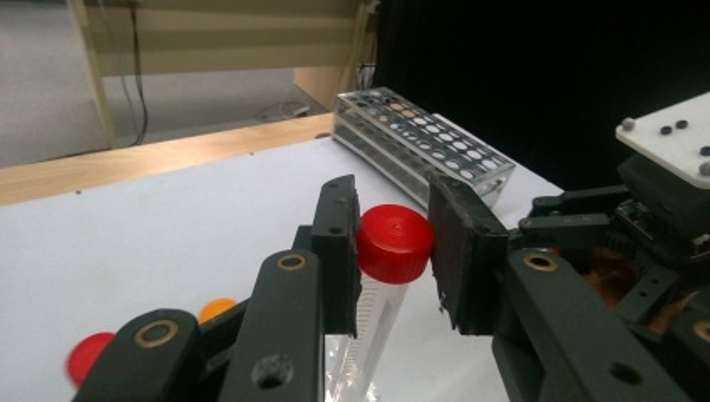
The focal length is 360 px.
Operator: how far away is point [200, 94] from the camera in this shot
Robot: 82.7 inches
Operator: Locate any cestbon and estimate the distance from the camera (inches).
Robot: not visible
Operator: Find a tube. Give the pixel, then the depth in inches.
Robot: [394, 247], 3.7 inches
